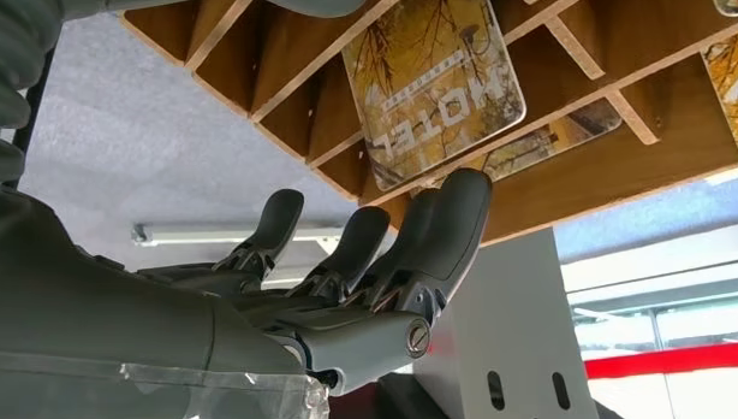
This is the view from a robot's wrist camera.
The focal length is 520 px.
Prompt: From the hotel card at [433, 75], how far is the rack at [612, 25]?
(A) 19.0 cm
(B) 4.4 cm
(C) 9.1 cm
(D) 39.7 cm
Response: B

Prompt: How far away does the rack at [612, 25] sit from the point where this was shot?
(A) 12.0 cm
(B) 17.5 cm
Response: A

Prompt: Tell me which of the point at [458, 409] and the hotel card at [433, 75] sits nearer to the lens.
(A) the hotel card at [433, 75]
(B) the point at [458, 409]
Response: A

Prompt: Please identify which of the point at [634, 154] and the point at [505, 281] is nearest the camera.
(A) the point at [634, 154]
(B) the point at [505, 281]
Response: A

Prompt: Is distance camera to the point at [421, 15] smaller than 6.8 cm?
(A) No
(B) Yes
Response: A

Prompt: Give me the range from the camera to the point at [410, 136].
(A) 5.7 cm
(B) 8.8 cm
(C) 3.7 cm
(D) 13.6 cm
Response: D

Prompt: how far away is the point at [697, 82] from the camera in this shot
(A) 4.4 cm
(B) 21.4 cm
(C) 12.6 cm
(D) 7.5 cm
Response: C

